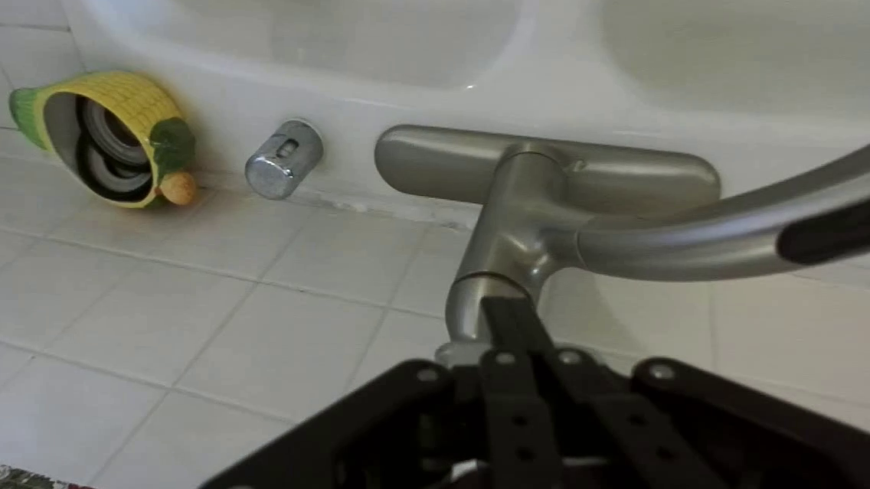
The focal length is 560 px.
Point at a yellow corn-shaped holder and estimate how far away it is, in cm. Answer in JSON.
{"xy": [116, 102], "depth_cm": 44.9}
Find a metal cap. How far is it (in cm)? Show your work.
Location: (286, 160)
Endpoints: (264, 142), (304, 179)
Size in the image = sqrt((304 - 264)^2 + (179 - 142)^2) = 54 px
Real size: about 4.2 cm
Depth = focal length * real size / size in the image = 560 * 4.2 / 54 = 43.6 cm
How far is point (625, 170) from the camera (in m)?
0.406
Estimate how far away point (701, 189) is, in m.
0.396
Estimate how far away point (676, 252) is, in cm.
24.0
